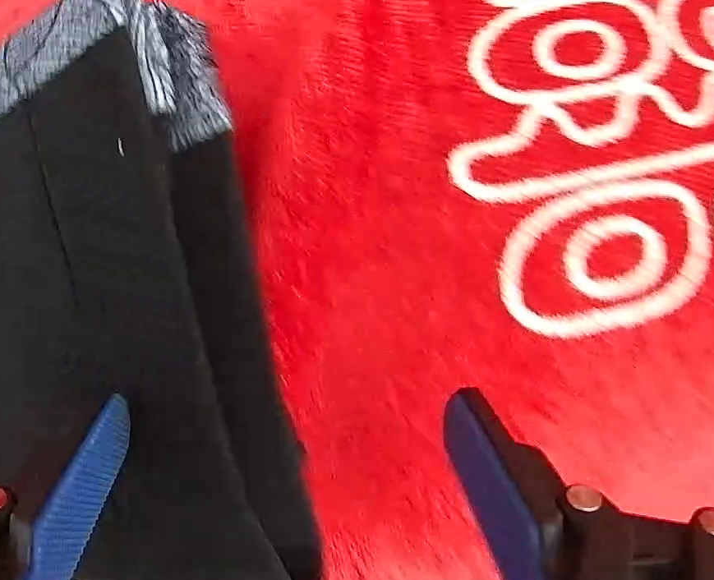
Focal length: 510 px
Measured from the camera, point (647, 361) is 0.153 m away.
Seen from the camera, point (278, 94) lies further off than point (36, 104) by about 0.060 m.
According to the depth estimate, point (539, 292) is 0.161 m from the camera.
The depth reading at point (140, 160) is 0.110 m.
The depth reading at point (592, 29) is 0.157 m.
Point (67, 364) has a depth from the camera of 0.125 m.
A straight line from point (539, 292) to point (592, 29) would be 0.101 m long.
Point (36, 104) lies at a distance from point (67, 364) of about 0.077 m.
